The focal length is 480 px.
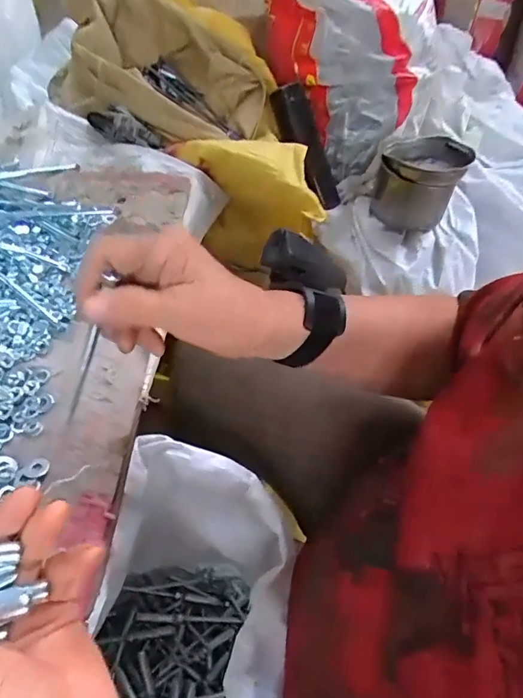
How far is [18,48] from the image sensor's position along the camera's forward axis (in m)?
1.026

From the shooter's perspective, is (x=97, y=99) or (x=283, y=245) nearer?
(x=283, y=245)

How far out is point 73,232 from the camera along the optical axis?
0.536 metres

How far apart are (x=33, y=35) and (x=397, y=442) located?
113.0 cm

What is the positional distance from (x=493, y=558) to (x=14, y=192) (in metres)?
0.591

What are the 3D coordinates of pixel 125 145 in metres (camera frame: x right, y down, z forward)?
(-0.186, -0.279, 0.652)

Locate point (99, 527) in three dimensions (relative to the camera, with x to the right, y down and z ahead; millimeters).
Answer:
(-118, 130, 347)

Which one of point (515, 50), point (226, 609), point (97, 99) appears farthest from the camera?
point (515, 50)

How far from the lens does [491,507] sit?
0.219 m

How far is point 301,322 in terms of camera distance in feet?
1.085

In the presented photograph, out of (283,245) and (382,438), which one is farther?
(382,438)

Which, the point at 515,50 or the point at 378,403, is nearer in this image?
the point at 378,403

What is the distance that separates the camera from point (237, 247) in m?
0.753

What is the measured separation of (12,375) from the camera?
418 millimetres

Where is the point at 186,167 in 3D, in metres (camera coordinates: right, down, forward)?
(-0.099, -0.241, 0.631)

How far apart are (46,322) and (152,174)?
0.852 ft

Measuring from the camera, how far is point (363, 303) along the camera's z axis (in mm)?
378

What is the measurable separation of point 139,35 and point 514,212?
2.685 ft

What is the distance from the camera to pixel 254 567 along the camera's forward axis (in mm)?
519

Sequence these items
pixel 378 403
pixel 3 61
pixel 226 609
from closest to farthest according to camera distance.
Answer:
pixel 378 403 < pixel 226 609 < pixel 3 61

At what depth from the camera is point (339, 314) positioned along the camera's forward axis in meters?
0.343

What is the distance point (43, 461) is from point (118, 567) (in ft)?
0.445

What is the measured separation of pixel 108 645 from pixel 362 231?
74.3 cm
